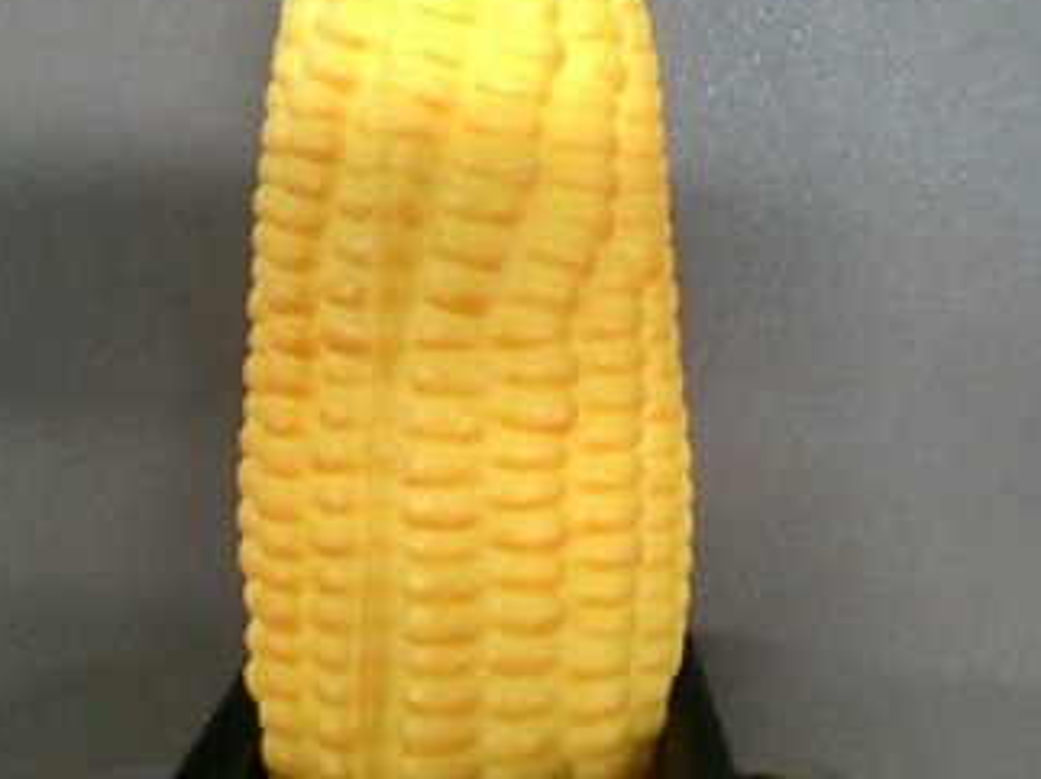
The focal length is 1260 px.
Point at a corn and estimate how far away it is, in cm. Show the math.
Position in the image: (463, 512)
Opposite edges: (250, 310), (674, 310)
Size in pixels = 674 - 250 = 424 px
Physical size ≈ 4.3 cm
Depth = focal length * physical size / size in pixels = 1260 * 4.3 / 424 = 12.8 cm
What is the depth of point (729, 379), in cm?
15.3
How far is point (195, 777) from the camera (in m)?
0.125
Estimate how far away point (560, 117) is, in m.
0.121
